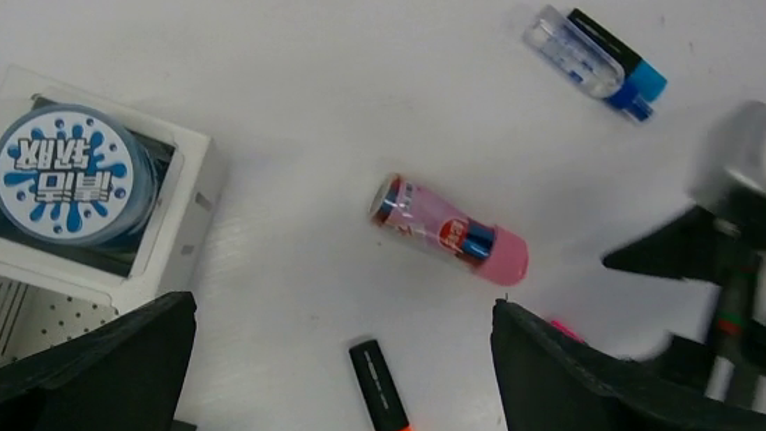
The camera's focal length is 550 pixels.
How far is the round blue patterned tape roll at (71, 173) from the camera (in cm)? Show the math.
Physical size ≈ 6.3 cm
Edges: (65, 244), (82, 106)
Size in the image = √((82 - 65)² + (244 - 106)²) = 139 px
Distance = focal length · physical size / size in the image = 550 · 6.3 / 139 = 24.9 cm
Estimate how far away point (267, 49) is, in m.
0.427
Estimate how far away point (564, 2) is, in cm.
47.4
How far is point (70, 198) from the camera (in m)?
0.246
